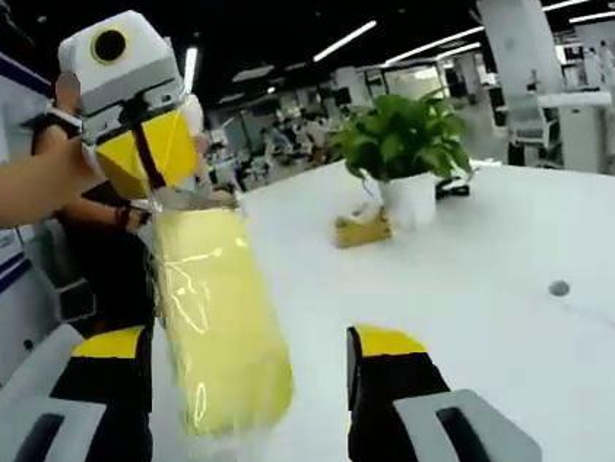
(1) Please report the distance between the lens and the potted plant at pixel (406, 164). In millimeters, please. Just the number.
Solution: 669
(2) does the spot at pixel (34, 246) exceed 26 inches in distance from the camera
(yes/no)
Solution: yes
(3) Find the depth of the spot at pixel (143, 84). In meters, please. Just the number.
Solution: 0.169
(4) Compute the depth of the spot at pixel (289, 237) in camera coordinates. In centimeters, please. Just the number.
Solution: 90.9
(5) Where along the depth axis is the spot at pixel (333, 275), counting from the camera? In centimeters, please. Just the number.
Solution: 63.1
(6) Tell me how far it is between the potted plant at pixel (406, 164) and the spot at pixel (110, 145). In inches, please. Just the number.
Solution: 25.6
